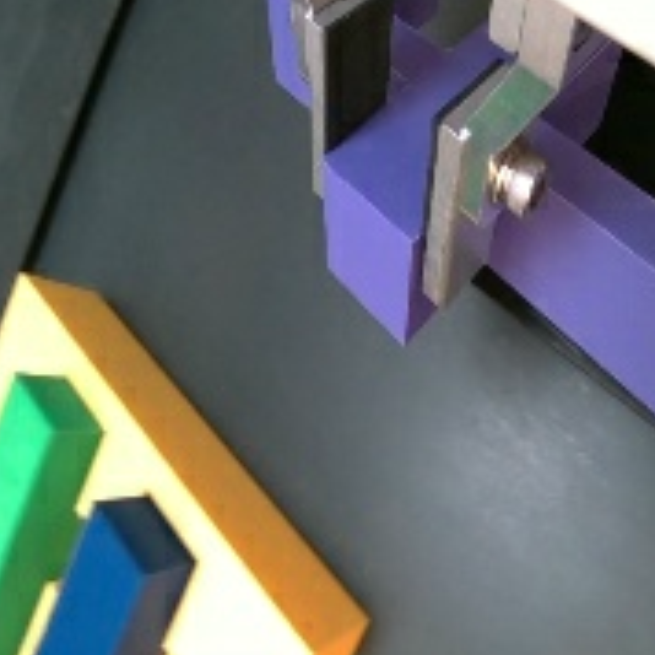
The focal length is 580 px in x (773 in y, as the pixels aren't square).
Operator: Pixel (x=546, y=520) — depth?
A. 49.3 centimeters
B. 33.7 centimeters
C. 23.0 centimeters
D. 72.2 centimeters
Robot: C. 23.0 centimeters
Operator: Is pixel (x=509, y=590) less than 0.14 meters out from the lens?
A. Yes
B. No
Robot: B. No
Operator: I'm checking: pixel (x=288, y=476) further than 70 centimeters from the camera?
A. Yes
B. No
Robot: B. No
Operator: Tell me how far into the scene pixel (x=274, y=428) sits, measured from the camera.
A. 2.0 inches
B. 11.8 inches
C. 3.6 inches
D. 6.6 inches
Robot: B. 11.8 inches
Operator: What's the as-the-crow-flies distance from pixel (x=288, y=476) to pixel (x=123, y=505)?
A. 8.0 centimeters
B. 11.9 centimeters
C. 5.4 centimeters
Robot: A. 8.0 centimeters
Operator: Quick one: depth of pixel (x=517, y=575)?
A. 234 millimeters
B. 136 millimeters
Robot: A. 234 millimeters
